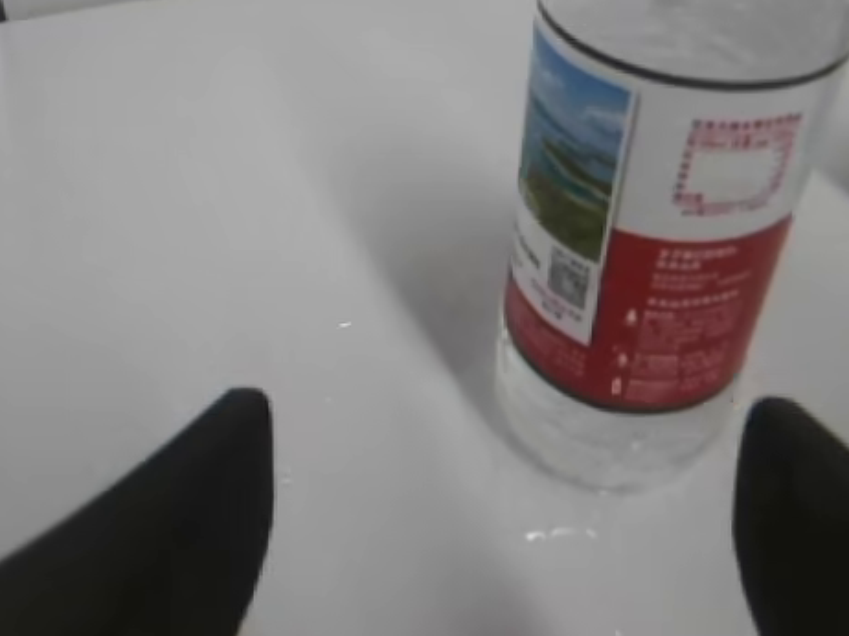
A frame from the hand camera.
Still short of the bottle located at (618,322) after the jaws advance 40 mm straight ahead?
yes
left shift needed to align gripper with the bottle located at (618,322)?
no
